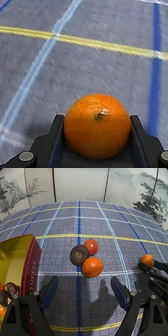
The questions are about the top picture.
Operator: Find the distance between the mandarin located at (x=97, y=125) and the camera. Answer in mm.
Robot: Approx. 96 mm
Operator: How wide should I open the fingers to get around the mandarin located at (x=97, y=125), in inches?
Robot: Approx. 1.5 in
